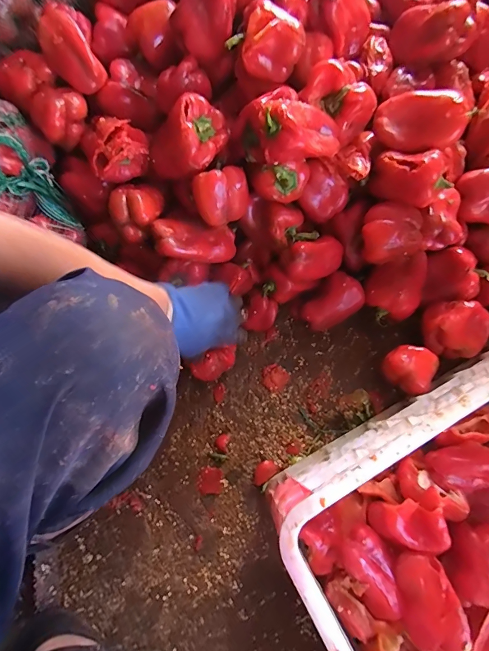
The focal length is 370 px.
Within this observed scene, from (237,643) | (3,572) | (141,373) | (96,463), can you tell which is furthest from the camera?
(237,643)

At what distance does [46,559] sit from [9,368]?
0.500 metres

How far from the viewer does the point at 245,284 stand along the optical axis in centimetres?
62.0

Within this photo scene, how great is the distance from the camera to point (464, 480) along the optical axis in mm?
511

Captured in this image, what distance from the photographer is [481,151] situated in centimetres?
65.0

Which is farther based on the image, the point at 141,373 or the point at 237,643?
the point at 237,643

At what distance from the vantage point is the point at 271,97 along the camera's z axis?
19.77 inches

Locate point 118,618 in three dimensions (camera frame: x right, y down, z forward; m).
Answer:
(-0.192, 0.446, 0.556)

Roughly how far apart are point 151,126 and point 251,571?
738 mm

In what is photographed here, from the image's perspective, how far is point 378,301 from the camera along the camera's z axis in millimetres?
638

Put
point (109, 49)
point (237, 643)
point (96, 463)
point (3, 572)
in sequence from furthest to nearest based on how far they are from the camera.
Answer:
point (109, 49) > point (237, 643) > point (3, 572) > point (96, 463)

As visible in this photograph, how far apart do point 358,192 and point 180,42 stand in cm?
36.7

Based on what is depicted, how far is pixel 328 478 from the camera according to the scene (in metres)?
0.570

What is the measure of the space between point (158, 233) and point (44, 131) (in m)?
0.242

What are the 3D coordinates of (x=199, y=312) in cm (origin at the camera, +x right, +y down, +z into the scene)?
(-5.9, -1.7, 47.5)

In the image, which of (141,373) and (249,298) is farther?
(249,298)

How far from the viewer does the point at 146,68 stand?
0.620 m

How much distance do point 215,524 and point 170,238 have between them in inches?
18.13

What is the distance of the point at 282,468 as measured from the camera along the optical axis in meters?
0.603

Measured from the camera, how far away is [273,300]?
0.638 metres

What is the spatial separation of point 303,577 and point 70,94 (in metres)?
0.710

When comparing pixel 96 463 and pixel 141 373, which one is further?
pixel 96 463

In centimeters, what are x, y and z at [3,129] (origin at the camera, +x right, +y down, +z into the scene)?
(-36.6, -29.8, 55.4)
